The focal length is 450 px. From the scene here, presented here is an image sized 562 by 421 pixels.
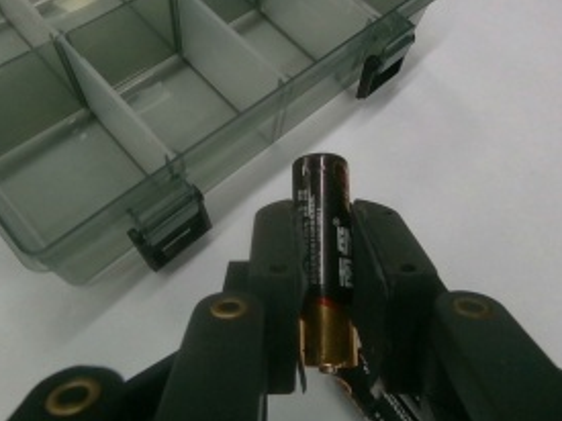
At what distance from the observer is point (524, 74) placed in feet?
0.756

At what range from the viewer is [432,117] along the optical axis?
21.1 centimetres

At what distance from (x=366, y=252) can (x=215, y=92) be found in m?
0.135

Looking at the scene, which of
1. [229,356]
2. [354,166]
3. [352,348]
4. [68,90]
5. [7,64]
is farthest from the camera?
[354,166]

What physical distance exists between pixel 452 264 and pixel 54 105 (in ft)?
0.562

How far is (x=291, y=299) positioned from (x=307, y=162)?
0.150 ft

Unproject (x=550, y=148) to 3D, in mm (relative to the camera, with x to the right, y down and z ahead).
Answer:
(131, -30, 214)

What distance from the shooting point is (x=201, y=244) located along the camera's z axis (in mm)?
172

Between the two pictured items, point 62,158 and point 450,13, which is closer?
point 62,158

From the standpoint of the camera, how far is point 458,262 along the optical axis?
18.4 centimetres

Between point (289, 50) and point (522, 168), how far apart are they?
124 millimetres

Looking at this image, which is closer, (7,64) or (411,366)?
(411,366)

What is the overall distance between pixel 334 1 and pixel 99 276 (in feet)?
0.465

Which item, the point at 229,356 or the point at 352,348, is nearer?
the point at 229,356

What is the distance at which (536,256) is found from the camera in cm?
19.0

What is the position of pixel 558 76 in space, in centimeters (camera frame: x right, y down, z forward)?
(14.7, -7.1, 23.3)

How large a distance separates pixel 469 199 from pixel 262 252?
143 millimetres

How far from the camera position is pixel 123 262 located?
0.540 feet

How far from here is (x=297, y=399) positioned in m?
0.155

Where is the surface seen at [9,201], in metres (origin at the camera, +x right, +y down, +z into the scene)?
(-0.103, -0.003, 0.167)

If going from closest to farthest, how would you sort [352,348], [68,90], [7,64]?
[352,348]
[7,64]
[68,90]

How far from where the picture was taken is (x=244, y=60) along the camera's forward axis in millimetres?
165

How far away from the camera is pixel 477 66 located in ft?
0.749
